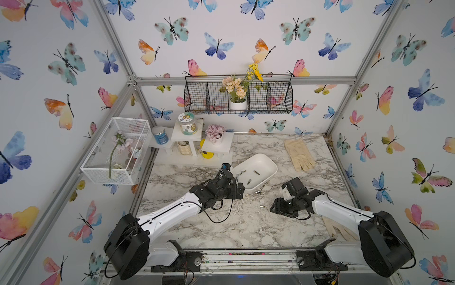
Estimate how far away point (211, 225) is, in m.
0.852
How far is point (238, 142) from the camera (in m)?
1.194
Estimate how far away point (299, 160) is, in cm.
108.4
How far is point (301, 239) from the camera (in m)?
0.818
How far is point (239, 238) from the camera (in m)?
0.818
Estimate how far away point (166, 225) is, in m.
0.470
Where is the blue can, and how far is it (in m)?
(161, 136), 0.921 m
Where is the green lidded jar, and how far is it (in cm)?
(188, 125), 85.9 cm
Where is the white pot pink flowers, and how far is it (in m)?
(215, 132), 0.885 m
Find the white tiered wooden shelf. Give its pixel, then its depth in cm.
(196, 150), 107.0 cm
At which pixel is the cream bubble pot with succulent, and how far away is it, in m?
(184, 147), 1.052 m
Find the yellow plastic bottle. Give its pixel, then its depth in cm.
(207, 155), 105.2 cm
